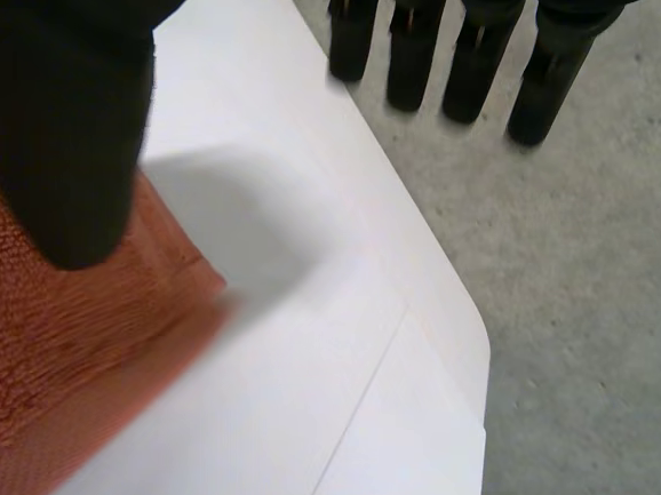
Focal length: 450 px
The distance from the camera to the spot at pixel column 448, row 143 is forty-seven centimetres.
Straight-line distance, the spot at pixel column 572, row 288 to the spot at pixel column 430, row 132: twenty-two centimetres.
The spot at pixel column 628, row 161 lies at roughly forty centimetres from the camera.
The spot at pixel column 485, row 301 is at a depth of fifty centimetres.
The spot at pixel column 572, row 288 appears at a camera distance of forty-six centimetres.
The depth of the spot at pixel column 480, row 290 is fifty centimetres.
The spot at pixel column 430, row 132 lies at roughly forty-seven centimetres from the camera.
